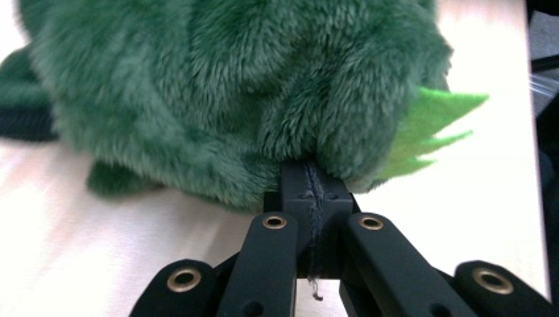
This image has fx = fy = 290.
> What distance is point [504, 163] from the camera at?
around 146 mm
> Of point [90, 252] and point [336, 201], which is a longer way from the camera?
point [90, 252]
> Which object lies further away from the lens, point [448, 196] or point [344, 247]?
point [448, 196]
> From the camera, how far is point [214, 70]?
around 84 mm
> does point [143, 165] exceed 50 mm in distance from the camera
yes
